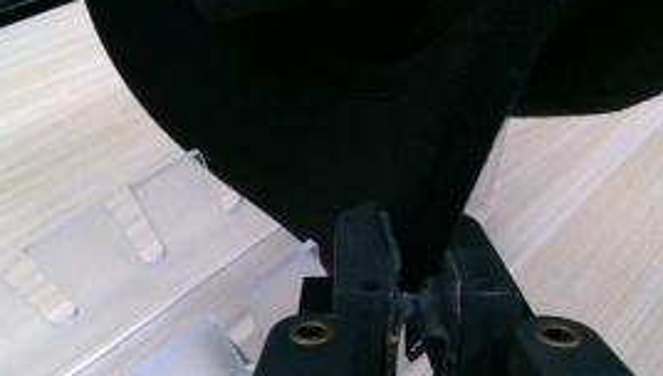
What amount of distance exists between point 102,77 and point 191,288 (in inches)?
8.04

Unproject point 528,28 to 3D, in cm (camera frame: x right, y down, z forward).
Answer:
(2.5, -2.1, 6.9)

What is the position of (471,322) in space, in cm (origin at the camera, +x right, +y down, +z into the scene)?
(2.1, 2.0, 7.8)

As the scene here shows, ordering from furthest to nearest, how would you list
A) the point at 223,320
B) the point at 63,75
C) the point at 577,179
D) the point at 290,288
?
the point at 63,75 > the point at 577,179 > the point at 223,320 > the point at 290,288

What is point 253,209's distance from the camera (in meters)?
0.24

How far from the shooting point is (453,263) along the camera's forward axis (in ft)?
0.28

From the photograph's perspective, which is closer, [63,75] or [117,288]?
[117,288]

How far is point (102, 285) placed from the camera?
20.4 cm

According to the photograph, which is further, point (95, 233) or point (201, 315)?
point (201, 315)

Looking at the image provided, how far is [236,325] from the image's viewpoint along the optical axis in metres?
0.23

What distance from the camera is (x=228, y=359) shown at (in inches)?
6.67

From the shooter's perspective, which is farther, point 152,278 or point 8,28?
point 8,28

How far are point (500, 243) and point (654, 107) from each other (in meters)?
0.16

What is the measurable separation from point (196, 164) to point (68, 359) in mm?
93

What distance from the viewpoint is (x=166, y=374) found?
0.492 feet

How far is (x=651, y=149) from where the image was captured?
29.8 cm

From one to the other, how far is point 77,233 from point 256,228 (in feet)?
0.28

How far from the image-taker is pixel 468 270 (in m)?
0.08

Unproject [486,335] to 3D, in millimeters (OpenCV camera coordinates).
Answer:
(23, 22, 78)

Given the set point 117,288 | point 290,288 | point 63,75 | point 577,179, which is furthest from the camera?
point 63,75

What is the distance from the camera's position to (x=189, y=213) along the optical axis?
0.712ft

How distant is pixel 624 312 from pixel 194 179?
7.48 inches

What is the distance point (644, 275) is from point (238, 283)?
0.19 metres
